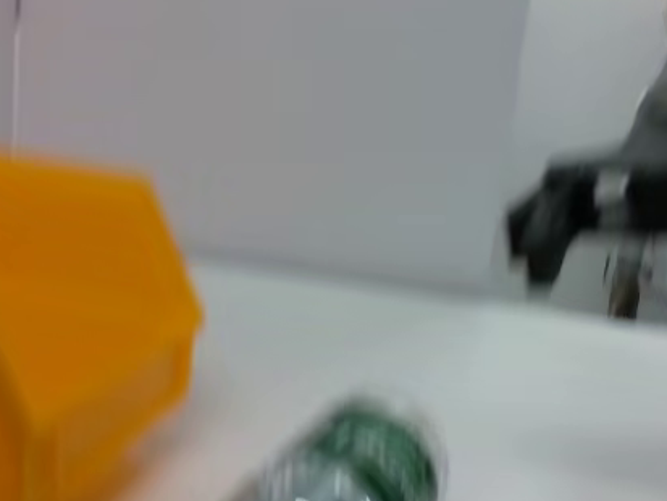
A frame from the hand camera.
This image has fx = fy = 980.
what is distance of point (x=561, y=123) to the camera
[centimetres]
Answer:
233.4 cm.
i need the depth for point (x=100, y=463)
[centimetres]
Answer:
38.0 cm.
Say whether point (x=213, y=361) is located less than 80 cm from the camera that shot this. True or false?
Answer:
True.
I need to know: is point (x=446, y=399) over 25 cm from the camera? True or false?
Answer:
True.
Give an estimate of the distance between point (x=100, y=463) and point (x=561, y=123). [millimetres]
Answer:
2088 mm.
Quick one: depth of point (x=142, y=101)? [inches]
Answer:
30.7 in.
